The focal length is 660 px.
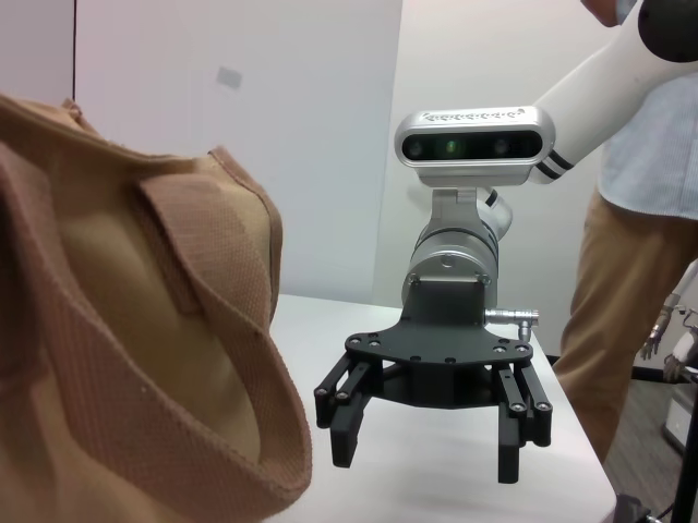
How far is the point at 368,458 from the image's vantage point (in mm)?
491

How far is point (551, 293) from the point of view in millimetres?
2209

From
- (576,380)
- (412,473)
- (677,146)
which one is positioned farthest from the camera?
(576,380)

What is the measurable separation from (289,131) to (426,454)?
496 millimetres

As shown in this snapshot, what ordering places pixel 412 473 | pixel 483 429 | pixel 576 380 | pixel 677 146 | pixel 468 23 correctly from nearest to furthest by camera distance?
pixel 412 473, pixel 483 429, pixel 677 146, pixel 576 380, pixel 468 23

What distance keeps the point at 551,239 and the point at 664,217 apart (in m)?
0.898

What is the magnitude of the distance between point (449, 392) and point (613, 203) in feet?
3.602

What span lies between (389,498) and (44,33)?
2.108ft

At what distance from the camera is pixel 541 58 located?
6.580 ft

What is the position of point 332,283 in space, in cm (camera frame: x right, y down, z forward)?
(-1.3, 2.7, 91.9)

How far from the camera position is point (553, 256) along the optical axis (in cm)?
217.5

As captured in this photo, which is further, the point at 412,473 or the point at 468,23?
the point at 468,23

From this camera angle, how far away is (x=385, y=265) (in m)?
2.074

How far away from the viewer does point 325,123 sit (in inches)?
33.80

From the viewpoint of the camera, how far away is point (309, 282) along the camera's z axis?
91.8 cm

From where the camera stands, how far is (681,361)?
5.420 ft

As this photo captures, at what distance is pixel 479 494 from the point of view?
45.9 cm

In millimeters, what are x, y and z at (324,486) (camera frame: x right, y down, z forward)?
(-12, 151, 452)

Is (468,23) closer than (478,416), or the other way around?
(478,416)

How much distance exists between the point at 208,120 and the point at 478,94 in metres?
1.341

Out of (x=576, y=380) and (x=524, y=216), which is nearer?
(x=576, y=380)

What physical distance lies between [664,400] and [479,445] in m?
1.952

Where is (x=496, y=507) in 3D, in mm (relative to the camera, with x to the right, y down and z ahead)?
(103, 161, 444)
